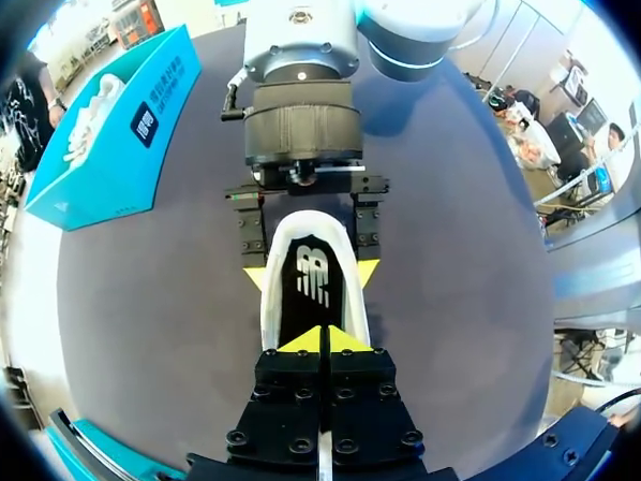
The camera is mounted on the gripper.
What is the direct line distance between the surface at (165, 304) and the surface at (427, 410) (inches)?

13.7 in

What is the direct line distance between the surface at (254, 320) and the surface at (342, 374) (inches)?

7.1 in

What is the direct line distance between the surface at (404, 272) and the surface at (376, 77) (inches)?

14.2 in

Give me the depth of the surface at (254, 320). (Unit: inches)

8.9 in

Is the surface at (427, 410) less than 4 in away from where the picture was taken? Return a boolean.

false

What's the range from the camera to the surface at (342, 374) (inches)?

2.7 in

